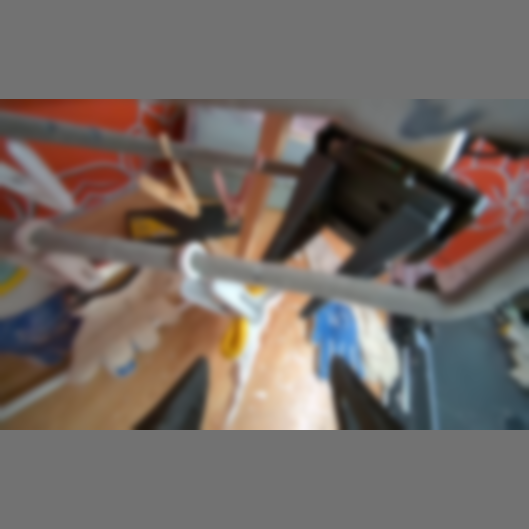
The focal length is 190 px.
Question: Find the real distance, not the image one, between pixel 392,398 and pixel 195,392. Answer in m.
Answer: 0.485 metres

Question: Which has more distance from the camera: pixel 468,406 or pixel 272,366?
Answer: Pixel 468,406

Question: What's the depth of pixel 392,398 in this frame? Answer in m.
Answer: 0.392 metres

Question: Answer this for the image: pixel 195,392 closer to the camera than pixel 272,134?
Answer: Yes

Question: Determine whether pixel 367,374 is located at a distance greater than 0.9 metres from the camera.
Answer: No

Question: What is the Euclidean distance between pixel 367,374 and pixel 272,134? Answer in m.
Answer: 0.456 metres

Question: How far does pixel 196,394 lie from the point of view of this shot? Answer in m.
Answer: 0.081 metres

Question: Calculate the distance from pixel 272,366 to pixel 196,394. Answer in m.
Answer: 0.300 metres

